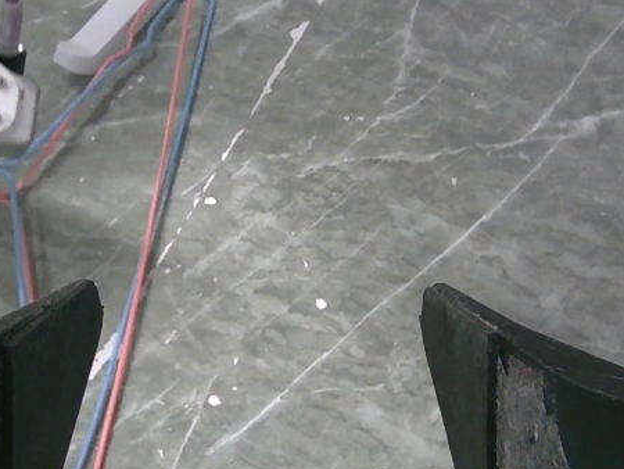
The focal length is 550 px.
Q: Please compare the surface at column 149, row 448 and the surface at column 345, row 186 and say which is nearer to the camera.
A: The surface at column 149, row 448, it seems.
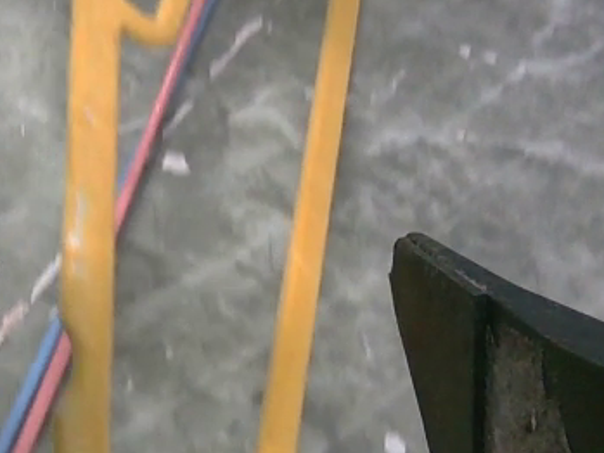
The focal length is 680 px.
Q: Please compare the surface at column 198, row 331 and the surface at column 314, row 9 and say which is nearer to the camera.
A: The surface at column 198, row 331, it seems.
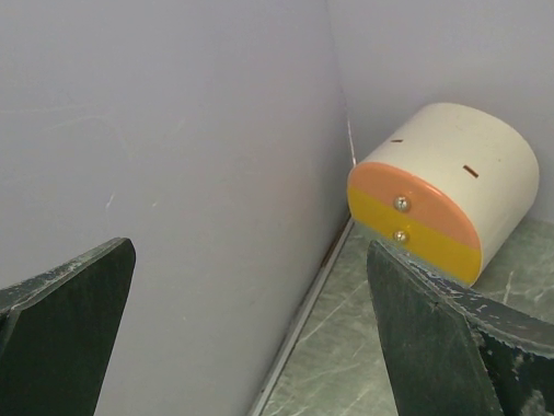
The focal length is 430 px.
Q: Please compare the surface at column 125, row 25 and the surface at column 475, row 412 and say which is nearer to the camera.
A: The surface at column 475, row 412, it seems.
